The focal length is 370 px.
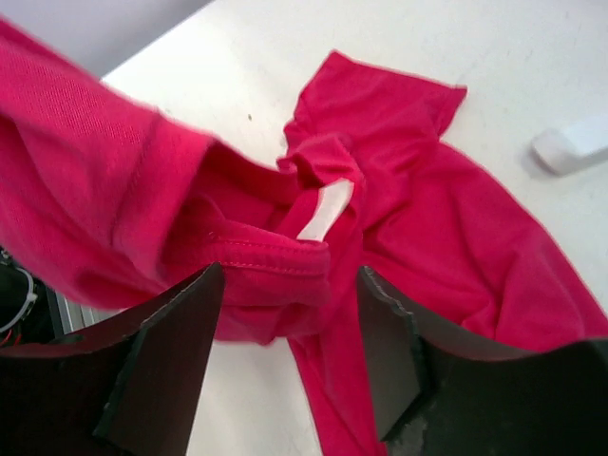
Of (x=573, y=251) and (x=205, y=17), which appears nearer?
(x=573, y=251)

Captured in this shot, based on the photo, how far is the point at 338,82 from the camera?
0.382 metres

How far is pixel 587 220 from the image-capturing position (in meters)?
0.259

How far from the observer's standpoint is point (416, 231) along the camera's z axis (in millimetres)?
279

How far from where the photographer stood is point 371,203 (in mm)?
292

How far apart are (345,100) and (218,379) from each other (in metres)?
0.279

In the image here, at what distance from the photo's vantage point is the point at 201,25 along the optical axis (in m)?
0.515

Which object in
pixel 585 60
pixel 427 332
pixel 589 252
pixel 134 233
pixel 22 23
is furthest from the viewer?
pixel 22 23

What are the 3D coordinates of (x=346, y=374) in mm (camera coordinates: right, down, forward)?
(28, 95, 249)

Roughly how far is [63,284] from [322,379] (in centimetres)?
17.3

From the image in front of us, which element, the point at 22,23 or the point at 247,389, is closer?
the point at 247,389

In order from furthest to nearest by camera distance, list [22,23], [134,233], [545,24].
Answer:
[22,23] > [545,24] > [134,233]

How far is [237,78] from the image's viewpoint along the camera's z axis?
1.444 ft

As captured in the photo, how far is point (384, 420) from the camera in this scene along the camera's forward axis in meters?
0.099

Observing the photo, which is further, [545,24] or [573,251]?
[545,24]

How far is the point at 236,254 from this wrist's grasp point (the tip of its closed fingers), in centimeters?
2.3

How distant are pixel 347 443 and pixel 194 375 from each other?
166 mm

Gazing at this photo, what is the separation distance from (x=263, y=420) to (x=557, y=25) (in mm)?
424

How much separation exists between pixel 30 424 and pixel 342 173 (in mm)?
225

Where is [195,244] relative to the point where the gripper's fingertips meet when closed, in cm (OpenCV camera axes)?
(-3.9, -1.2, 0.4)

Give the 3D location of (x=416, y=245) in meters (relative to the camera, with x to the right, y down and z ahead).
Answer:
(0.082, 0.009, 0.273)

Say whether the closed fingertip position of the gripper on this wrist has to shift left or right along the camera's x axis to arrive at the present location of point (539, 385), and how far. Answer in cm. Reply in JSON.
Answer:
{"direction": "right", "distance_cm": 3.2}

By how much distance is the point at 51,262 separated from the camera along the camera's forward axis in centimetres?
15.0

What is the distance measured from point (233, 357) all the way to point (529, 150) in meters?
0.287

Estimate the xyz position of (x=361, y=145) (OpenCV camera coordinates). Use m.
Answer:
(0.050, -0.077, 0.329)

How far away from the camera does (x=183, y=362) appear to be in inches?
4.05

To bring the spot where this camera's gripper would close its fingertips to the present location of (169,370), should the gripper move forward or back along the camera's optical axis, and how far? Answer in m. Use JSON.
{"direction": "back", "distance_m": 0.057}
